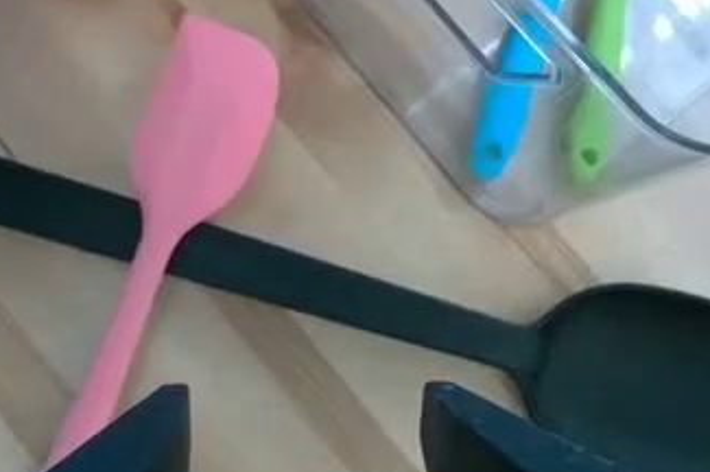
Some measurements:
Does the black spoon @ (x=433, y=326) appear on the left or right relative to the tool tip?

right

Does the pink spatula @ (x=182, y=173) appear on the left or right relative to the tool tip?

left

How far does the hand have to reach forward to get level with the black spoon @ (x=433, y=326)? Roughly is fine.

5 inches

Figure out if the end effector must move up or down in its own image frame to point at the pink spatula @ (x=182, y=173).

up

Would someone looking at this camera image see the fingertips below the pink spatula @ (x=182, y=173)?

yes

